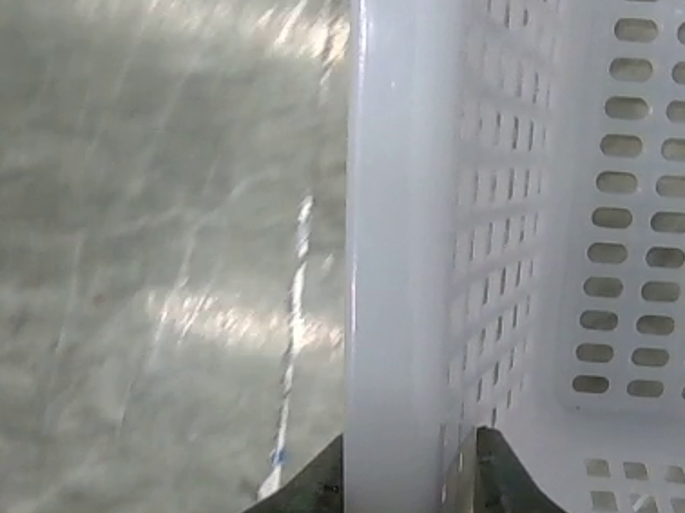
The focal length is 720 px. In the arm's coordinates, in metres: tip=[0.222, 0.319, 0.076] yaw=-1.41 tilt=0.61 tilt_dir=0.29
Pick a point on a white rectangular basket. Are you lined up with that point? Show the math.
White rectangular basket: at (682, 227)
Where the gripper would land if it went straight down: (419, 447)
Offset right in the image: about 0.065 m
Offset up in the image: about 0.039 m
Image right, in the arm's axes = (cos(yaw), sin(yaw)) = (cos(-1.41), sin(-1.41)) = (0.160, -0.987)
Image up, in the arm's axes = (-sin(yaw), cos(yaw)) = (0.987, 0.160)
Move = offset right * image right + offset up * image up = 0.065 * (0.160, -0.987) + 0.039 * (0.987, 0.160) = (0.049, -0.058) m
New position = tip + move = (0.222, 0.319) + (0.049, -0.058) = (0.271, 0.261) m
Length of the move = sqrt(0.049^2 + (-0.058)^2) = 0.076 m
Lined up (within 0.02 m)? 0.076 >= 0.02, so no
